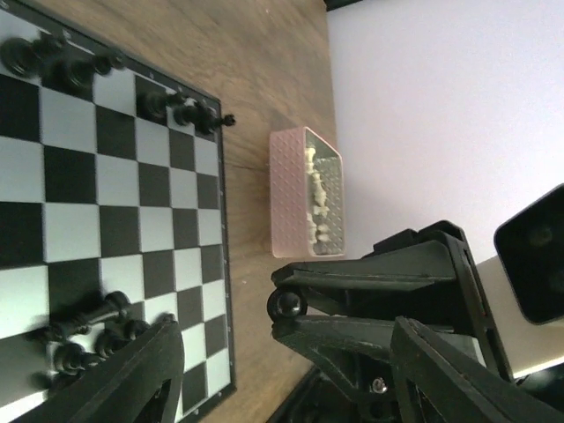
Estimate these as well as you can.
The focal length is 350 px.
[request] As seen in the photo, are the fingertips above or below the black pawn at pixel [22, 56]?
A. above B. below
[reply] B
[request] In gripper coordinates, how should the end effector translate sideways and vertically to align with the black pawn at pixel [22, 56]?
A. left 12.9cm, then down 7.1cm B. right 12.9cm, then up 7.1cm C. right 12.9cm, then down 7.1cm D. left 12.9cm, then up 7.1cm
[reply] D
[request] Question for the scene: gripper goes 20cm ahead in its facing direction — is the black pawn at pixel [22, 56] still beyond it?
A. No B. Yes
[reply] A
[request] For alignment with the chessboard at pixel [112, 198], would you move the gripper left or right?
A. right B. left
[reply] B
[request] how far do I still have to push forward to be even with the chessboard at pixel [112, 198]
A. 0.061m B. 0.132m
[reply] B
